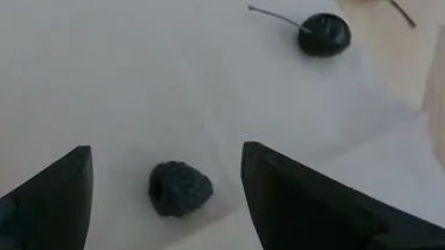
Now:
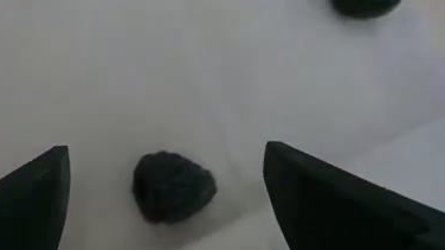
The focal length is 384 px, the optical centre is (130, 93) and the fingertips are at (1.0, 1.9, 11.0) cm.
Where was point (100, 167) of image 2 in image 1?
[123, 174]
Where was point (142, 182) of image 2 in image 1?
[157, 185]
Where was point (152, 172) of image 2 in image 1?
[164, 177]
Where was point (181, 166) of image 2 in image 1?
[187, 172]
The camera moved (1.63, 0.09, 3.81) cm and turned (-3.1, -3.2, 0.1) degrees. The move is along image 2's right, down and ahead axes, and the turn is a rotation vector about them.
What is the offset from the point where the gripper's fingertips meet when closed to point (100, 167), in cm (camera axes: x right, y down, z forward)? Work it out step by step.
In image 1: (123, 174)
Lens distortion: small
With the camera's turn undone = (123, 174) rotated by (3.1, 3.2, -0.1) degrees = (145, 153)
Disparity in x = 145 - 100 = 45 px
Pixels from centre = 145 - 130 = 15 px
Depth = (focal length * move right - pixels from centre * move ahead) / disparity = (384 * 1.63 - 15 * 3.81) / 45 = (625.92 - 57.15) / 45 = 568.77 / 45 = 12.6 cm
Right of the camera = (x - centre x) * depth / focal length = (100 - 130) * 12.6 / 384 = -1.0 cm
Down from the camera = (y - centre y) * depth / focal length = (167 - 93) * 12.6 / 384 = 2.4 cm
Offset = (right, down, depth) - fingertips = (-1.0, 2.4, 12.6) - (1.0, 1.9, 11.0) = (-2.0, 0.5, 1.6) cm
Between the fingers? maybe
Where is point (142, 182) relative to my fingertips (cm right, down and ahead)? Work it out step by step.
In image 1: (157, 185)
Lens distortion: small
With the camera's turn undone = (157, 185) rotated by (3.1, 3.2, -0.1) degrees = (178, 164)
Disparity in x = 178 - 142 = 36 px
Pixels from centre = 178 - 130 = 48 px
Depth = (focal length * move right - pixels from centre * move ahead) / disparity = (384 * 1.63 - 48 * 3.81) / 36 = (625.92 - 182.88) / 36 = 443.04 / 36 = 12.3 cm
Right of the camera = (x - centre x) * depth / focal length = (142 - 130) * 12.3 / 384 = 0.4 cm
Down from the camera = (y - centre y) * depth / focal length = (182 - 93) * 12.3 / 384 = 2.9 cm
Offset = (right, down, depth) - fingertips = (0.4, 2.9, 12.3) - (1.0, 1.9, 11.0) = (-0.6, 1.0, 1.3) cm
Between the fingers? maybe
